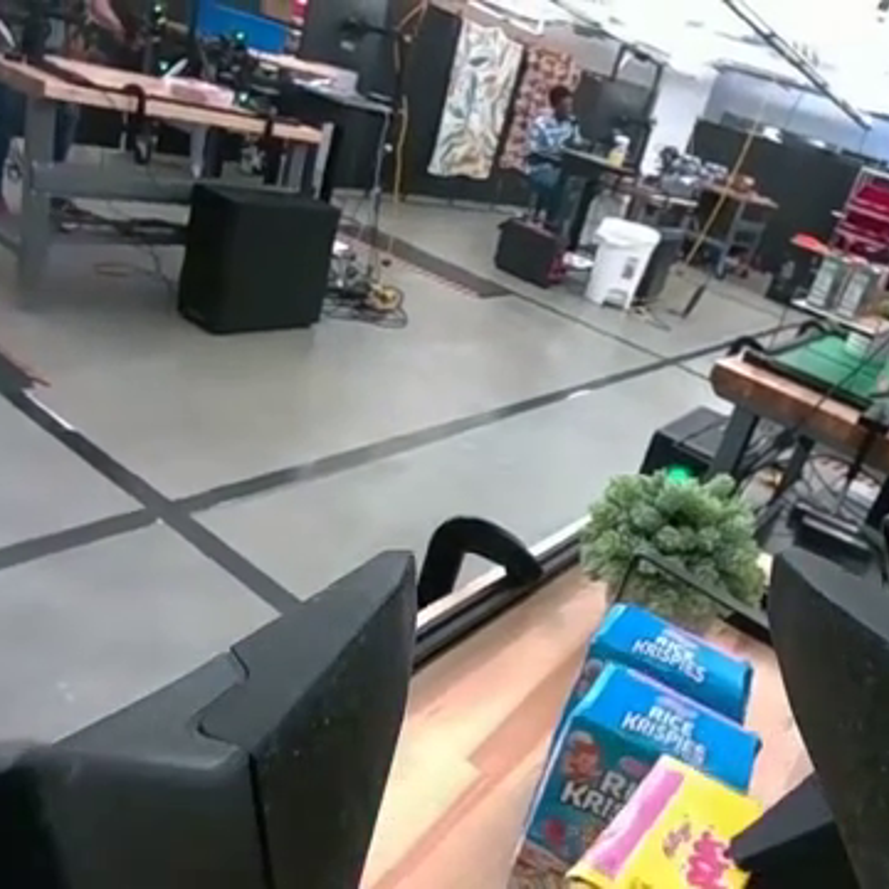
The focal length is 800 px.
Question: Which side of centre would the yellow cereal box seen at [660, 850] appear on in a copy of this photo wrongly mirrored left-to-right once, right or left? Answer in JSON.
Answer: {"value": "left"}

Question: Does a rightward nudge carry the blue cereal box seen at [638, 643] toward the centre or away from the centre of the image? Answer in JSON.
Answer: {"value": "away from the centre"}

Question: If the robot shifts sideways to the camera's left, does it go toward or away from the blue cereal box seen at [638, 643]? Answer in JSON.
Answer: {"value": "away from"}

